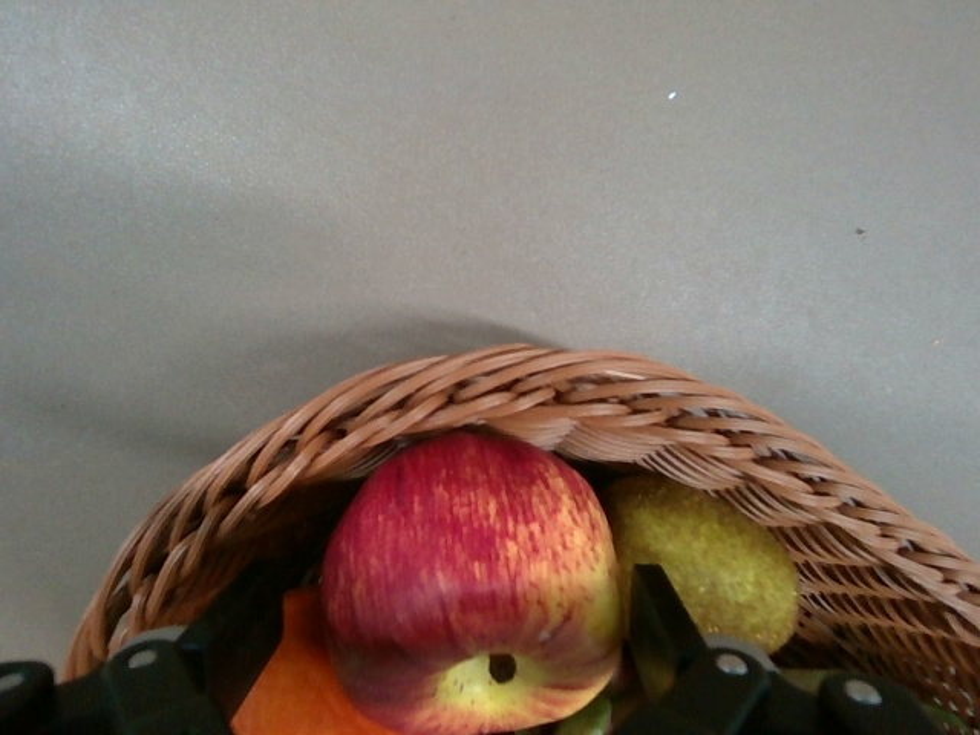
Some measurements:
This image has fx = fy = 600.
Q: how far are the fingertips from the small round red-and-yellow apple located at (470, 590)?
Options: 0.033 m | 0.053 m
Answer: 0.053 m
